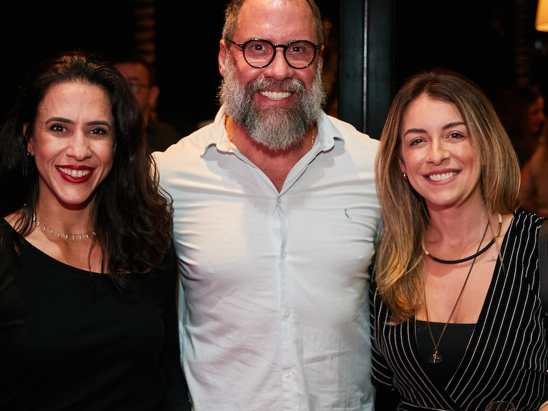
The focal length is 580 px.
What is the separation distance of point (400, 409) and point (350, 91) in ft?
4.65

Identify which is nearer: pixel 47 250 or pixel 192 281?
pixel 47 250

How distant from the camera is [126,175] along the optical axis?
1.91 meters

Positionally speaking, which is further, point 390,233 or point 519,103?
point 519,103

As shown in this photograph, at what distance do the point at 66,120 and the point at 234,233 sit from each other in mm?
656

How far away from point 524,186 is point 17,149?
274 cm

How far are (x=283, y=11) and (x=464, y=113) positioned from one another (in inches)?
28.2

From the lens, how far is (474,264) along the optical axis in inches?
76.0

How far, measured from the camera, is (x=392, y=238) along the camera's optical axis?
6.76ft

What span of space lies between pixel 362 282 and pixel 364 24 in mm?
1249

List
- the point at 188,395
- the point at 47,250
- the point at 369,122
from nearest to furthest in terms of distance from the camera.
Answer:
1. the point at 47,250
2. the point at 188,395
3. the point at 369,122

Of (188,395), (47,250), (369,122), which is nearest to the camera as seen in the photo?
(47,250)

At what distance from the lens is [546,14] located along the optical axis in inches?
123

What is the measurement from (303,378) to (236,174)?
735 mm

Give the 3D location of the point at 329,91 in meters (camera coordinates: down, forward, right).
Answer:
(-0.55, 2.76, 0.27)

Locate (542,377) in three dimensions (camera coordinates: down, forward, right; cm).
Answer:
(53, 181, 82)

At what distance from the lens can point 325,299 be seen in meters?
1.96

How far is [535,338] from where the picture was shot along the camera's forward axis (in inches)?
70.9

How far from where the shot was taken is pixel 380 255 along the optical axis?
208cm

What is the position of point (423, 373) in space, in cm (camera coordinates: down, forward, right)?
(53, 184, 47)

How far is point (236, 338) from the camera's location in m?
1.94

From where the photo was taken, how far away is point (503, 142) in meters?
1.96

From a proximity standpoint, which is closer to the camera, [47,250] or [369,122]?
[47,250]
